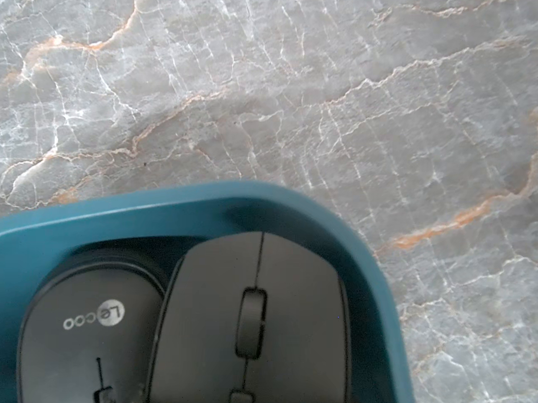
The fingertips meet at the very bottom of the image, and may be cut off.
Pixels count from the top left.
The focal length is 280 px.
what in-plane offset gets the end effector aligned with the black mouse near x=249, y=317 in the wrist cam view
right by 0.1 centimetres and up by 3.6 centimetres

